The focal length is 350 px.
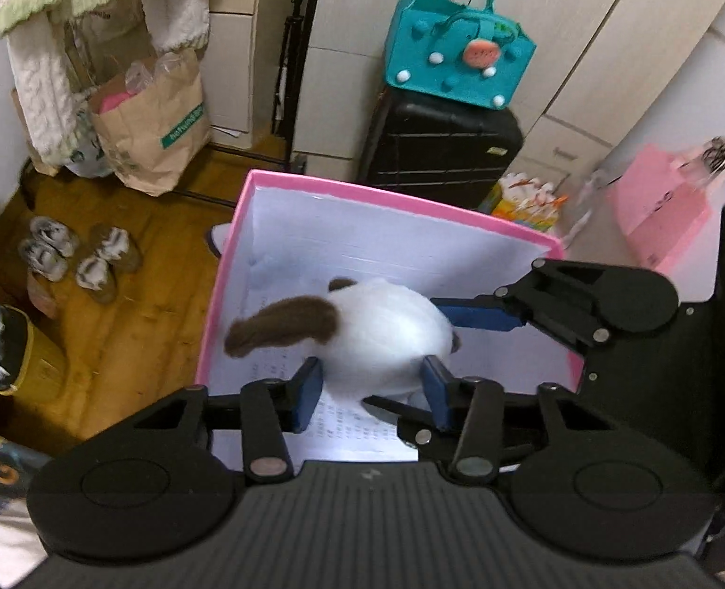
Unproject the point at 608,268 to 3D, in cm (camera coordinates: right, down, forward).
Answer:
(12.0, -1.2, 14.1)

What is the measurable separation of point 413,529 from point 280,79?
1.30m

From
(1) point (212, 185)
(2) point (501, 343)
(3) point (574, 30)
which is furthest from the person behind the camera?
(1) point (212, 185)

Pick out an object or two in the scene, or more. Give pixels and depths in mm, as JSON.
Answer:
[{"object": "plush toy", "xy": [383, 332], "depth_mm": 153}, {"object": "pink box", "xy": [402, 200], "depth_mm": 195}]

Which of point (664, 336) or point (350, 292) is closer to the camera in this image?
point (664, 336)

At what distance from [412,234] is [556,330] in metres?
0.11

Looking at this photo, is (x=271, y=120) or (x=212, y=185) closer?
(x=212, y=185)

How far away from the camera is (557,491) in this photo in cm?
4.9

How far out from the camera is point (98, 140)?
0.69 meters

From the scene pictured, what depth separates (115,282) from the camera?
2.803ft

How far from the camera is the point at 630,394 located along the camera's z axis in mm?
97

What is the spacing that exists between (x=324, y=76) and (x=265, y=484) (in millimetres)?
971

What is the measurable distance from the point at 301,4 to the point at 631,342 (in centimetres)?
117.9

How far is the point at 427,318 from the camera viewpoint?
0.16 meters

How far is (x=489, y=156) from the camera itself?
2.520 feet

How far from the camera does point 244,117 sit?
1.04m

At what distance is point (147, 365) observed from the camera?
2.635 ft

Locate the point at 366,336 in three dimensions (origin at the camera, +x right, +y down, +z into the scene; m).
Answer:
(0.002, 0.018, 0.152)
